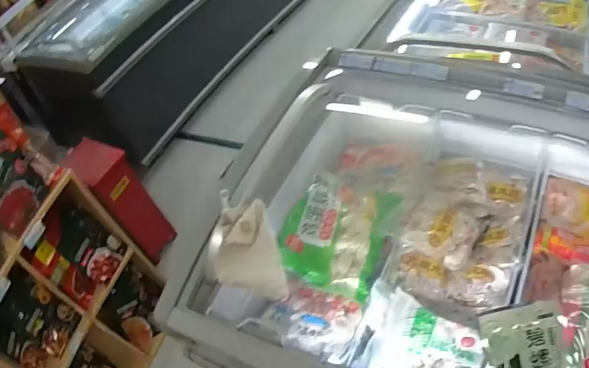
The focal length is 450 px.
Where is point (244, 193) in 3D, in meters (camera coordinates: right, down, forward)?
(-0.101, 0.018, 0.907)

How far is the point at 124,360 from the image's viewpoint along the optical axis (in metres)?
1.726

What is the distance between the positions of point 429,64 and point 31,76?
8.117 feet

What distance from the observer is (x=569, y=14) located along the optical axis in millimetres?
1482

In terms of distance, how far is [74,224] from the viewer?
1.486 metres

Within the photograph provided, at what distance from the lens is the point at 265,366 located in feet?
2.472

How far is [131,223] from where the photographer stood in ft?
5.783

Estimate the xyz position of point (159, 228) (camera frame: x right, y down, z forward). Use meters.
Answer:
(-0.615, 0.185, 1.971)

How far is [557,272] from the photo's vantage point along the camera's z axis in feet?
2.924

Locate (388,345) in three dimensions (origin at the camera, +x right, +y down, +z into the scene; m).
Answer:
(0.169, 0.302, 0.793)

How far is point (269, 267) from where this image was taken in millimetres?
816

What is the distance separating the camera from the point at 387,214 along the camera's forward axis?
1.020m

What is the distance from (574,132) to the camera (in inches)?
34.87
